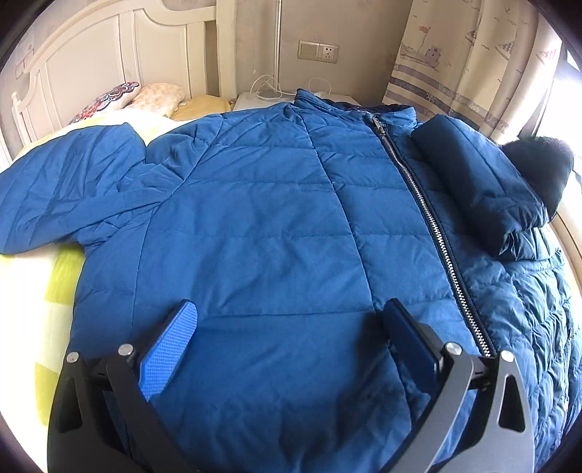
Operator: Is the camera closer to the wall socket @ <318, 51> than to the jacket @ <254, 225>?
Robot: Nope.
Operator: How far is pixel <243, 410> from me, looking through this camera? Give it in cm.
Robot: 7.8 centimeters.
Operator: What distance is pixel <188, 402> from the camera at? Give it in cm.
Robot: 7.6 centimeters.
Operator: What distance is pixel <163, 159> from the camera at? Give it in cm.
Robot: 17.9 centimeters.
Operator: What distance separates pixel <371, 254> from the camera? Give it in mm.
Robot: 133 millimeters.
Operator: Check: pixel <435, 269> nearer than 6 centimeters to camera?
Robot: Nope.
